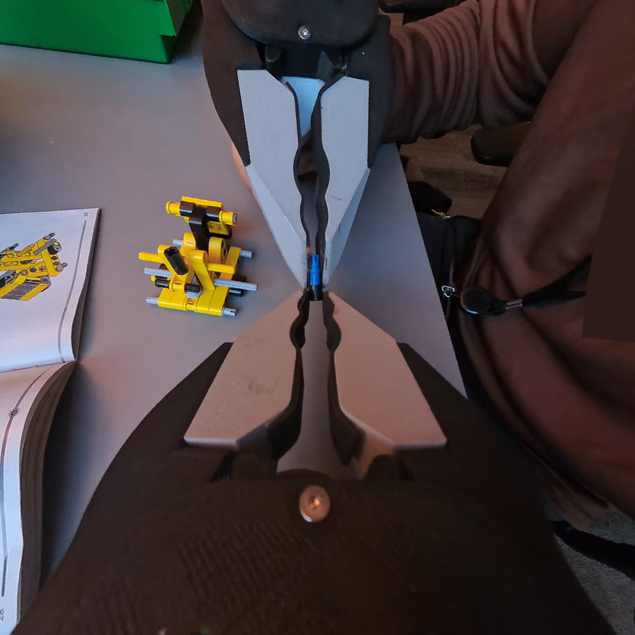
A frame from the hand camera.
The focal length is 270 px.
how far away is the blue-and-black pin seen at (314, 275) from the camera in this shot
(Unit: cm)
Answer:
~13.9cm.
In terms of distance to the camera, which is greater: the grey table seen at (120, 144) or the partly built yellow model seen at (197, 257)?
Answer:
The grey table.
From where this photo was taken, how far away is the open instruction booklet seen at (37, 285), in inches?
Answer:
~6.6in.
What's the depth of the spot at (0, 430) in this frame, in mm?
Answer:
~114mm.
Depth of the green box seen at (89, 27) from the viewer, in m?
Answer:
~0.265m.
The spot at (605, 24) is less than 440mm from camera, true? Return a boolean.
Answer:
True
